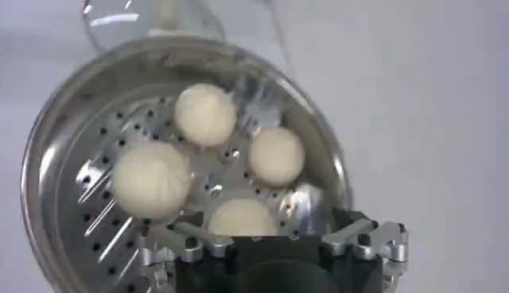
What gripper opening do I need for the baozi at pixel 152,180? 7.1 cm
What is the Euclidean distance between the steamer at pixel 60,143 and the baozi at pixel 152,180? 9.0 cm
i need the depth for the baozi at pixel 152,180 24.0 cm
